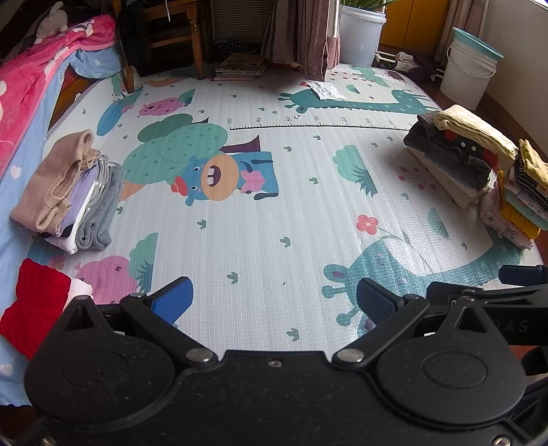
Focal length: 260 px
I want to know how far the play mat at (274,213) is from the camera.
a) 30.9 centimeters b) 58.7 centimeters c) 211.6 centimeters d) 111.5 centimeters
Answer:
b)
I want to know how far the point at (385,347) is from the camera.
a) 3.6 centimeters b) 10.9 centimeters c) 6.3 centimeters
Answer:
c)
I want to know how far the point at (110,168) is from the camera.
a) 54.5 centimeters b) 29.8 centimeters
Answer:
a)
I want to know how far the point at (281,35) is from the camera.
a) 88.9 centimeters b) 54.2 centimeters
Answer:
a)
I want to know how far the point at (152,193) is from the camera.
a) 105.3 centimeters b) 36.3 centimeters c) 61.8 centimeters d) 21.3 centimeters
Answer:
c)
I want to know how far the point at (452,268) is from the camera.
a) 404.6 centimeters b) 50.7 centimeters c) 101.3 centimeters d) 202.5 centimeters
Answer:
b)
